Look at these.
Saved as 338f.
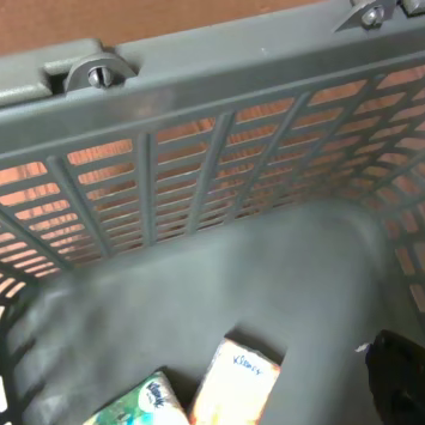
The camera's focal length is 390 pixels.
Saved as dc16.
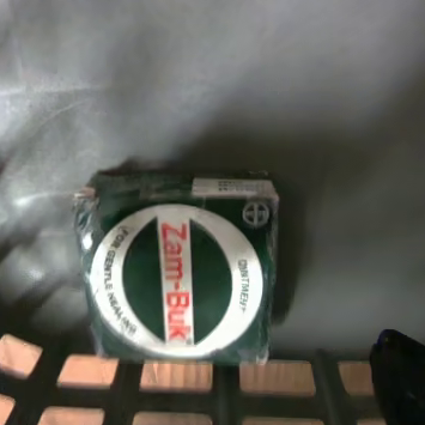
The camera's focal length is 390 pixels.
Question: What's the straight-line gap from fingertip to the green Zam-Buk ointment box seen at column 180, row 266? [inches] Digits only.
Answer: 1.3

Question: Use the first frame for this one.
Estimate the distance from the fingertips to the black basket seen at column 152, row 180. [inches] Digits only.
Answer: 4.8

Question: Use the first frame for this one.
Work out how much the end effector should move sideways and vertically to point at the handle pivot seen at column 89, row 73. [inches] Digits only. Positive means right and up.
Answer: [-1.1, 2.3]

